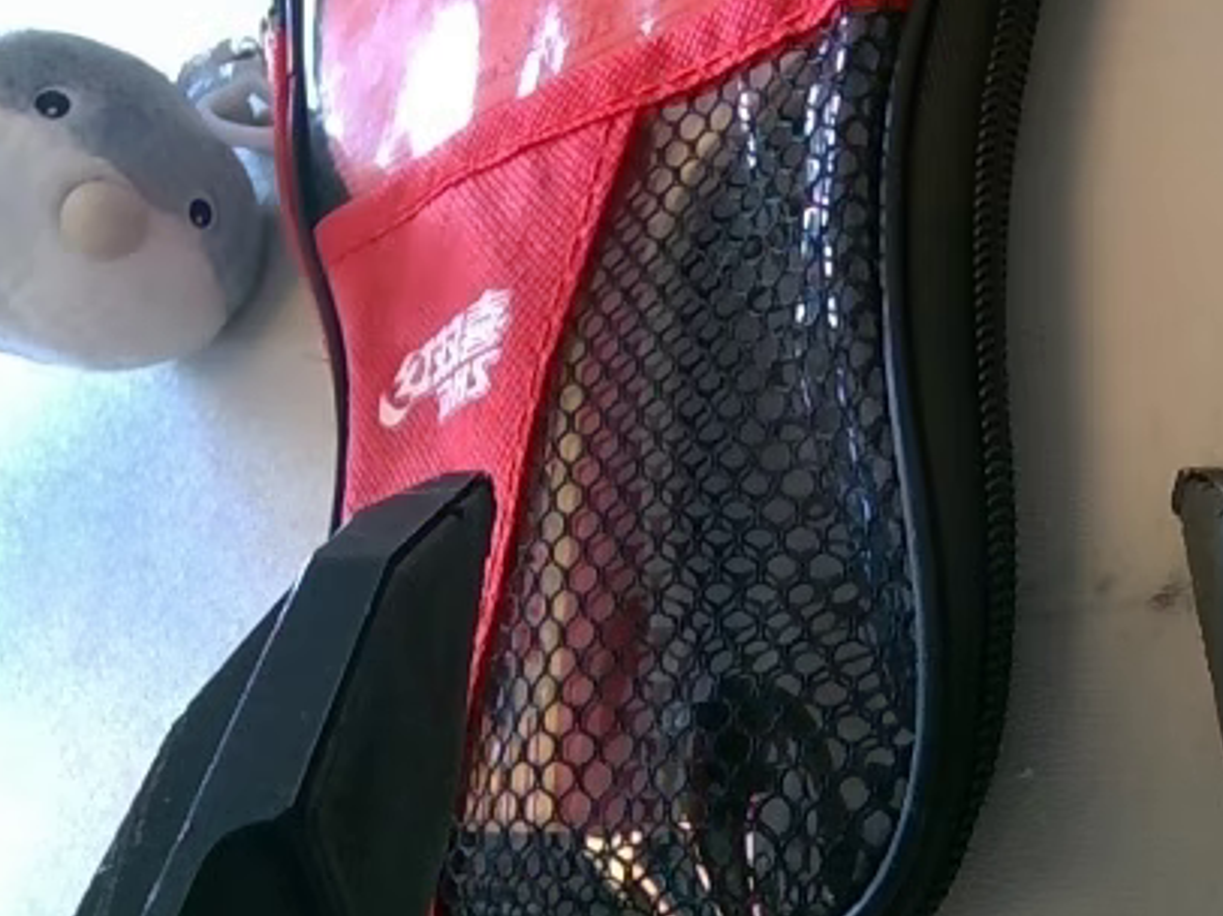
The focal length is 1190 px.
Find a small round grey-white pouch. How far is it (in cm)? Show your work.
Pixel: (52, 203)
Edge pixels: (3, 349), (104, 46)
Apparent span = sqrt((104 - 3)^2 + (349 - 46)^2) = 319 px
Real span ≈ 6.6 cm
Depth = focal length * real span / apparent span = 1190 * 6.6 / 319 = 24.6 cm
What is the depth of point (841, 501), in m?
0.139
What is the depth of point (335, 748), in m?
0.082
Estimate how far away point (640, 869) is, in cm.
14.4
